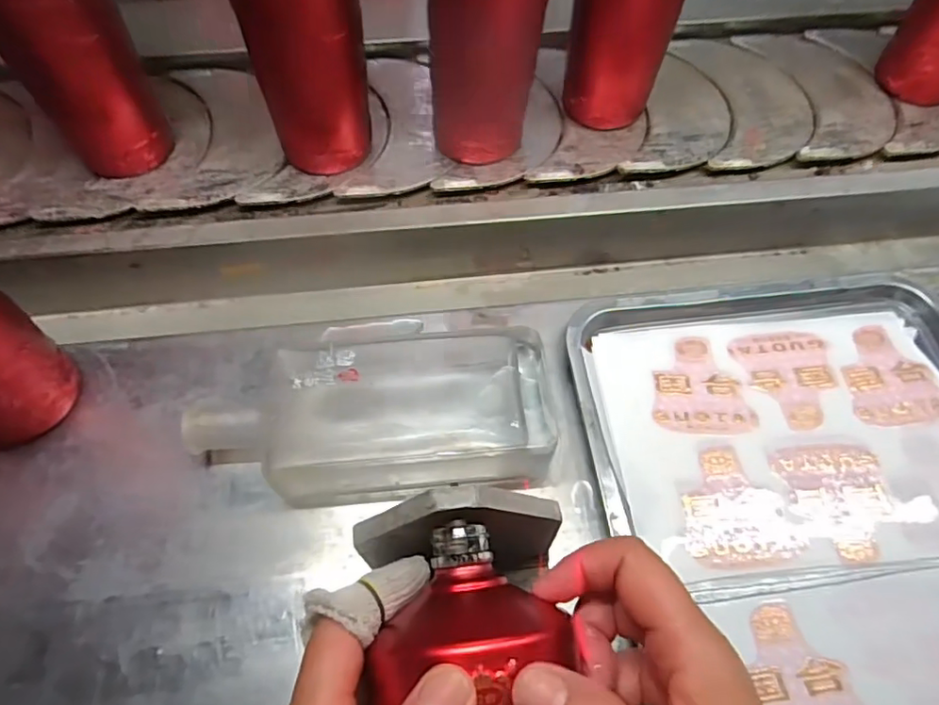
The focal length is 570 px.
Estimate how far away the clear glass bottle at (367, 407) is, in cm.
37.2
